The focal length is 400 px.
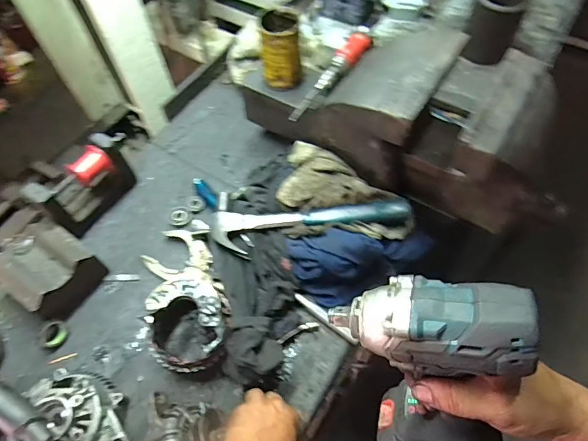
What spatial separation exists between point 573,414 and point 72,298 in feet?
2.270

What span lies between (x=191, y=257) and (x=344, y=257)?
275 millimetres

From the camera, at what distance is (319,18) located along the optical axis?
1008 millimetres

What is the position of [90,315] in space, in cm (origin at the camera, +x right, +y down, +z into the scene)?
(-34.5, 16.1, 67.9)

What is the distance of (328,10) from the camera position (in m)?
0.994

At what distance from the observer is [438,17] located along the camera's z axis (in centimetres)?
98.5

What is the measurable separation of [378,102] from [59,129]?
220.6cm

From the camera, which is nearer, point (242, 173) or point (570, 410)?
point (570, 410)

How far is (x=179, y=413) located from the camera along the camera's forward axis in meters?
0.509

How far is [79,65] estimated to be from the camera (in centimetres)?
108.4

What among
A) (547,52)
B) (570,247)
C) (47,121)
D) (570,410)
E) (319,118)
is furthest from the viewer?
(47,121)

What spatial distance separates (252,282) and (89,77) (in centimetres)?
85.4

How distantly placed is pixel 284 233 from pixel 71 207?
0.381 meters

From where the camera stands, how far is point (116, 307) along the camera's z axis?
0.691 m

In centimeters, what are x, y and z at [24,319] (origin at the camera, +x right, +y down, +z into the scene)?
(-45.8, 16.8, 68.1)

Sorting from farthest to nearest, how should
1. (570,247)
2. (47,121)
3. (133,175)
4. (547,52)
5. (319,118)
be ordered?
1. (47,121)
2. (570,247)
3. (547,52)
4. (133,175)
5. (319,118)

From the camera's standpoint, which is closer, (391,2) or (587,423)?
(587,423)

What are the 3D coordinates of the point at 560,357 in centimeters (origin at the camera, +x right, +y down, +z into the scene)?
(105.9, 54.6, 158.7)

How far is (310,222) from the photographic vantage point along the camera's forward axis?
2.227 feet

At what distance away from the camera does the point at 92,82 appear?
3.754 ft

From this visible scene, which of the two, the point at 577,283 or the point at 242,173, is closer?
the point at 242,173

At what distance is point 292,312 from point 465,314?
41.9 cm

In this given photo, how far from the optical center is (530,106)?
52.2cm
